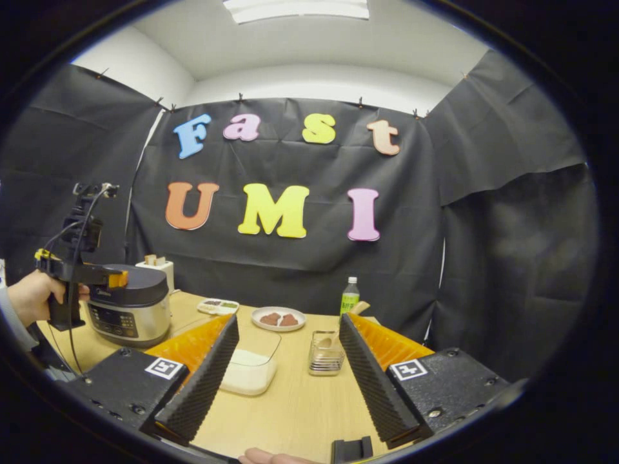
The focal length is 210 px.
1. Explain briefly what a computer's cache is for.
A cache keeps frequently used data close at hand so that it can be fetched more quickly.
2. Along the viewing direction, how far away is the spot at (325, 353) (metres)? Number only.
0.39
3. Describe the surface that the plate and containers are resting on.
They are resting on a light wood-coloured tabletop.
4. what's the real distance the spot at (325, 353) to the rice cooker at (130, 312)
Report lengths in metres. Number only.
0.45
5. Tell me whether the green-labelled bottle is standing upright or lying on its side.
The bottle is standing upright.
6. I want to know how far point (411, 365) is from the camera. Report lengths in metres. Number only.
0.06
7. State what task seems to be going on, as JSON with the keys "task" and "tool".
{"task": "handling food and kitchen items on a table", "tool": "hand-held grippers"}
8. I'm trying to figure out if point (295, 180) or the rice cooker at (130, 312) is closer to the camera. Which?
rice cooker at (130, 312)
